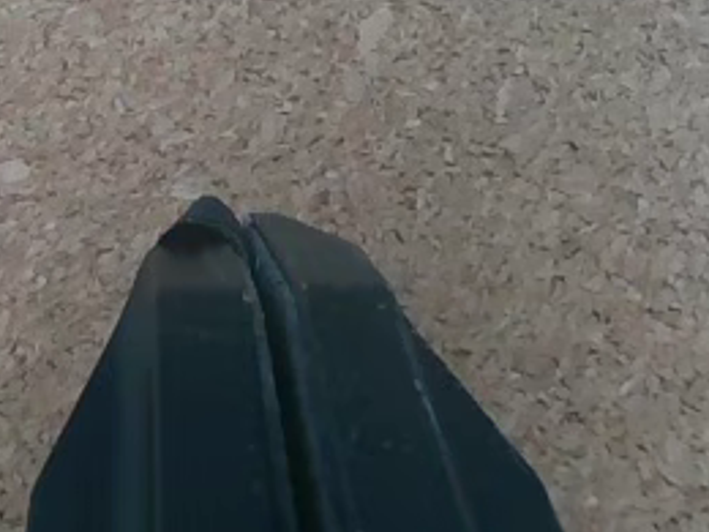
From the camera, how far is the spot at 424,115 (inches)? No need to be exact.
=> The camera is 5 in from the spot at 424,115.
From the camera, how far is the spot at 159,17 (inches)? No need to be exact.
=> The camera is 5 in from the spot at 159,17.
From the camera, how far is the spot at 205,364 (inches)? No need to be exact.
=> The camera is 3 in from the spot at 205,364.
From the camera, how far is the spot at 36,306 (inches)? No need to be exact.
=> The camera is 4 in from the spot at 36,306.
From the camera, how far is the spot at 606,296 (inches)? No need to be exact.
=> The camera is 4 in from the spot at 606,296.
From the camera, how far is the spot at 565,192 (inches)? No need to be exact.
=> The camera is 5 in from the spot at 565,192.
